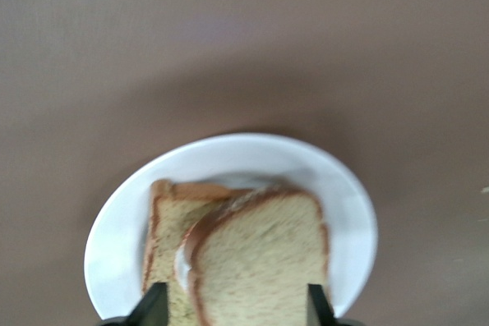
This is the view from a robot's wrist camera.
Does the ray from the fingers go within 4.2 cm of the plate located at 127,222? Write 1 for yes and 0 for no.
0
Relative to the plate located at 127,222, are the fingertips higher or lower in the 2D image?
lower
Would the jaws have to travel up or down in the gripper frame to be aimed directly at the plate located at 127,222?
up
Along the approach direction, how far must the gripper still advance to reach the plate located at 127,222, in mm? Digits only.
60
